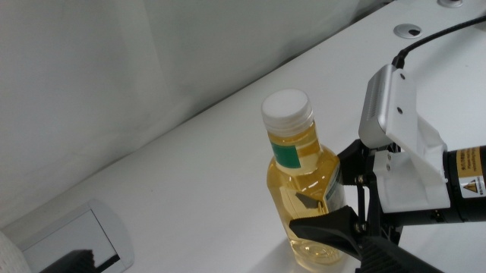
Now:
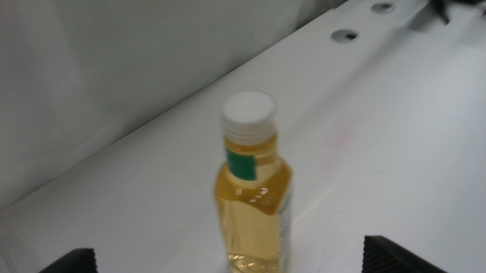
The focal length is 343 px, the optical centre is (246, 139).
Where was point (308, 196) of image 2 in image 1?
hidden
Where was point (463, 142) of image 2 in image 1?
out of view
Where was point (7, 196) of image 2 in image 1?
[96, 166]
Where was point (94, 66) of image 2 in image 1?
[174, 57]
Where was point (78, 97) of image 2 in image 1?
[158, 84]
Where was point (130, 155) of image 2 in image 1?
[196, 137]
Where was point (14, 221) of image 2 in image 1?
[98, 188]
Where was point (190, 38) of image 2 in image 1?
[257, 30]
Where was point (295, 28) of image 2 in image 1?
[355, 17]
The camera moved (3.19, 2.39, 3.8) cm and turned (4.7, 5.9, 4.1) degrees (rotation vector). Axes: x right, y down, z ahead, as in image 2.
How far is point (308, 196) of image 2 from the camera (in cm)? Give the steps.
Same point in image 1: hidden, so can't triangulate
Estimated depth ≈ 39.6 cm
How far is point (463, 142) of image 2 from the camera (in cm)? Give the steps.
Same point in image 1: out of view, so can't triangulate
Estimated depth ≈ 41.4 cm
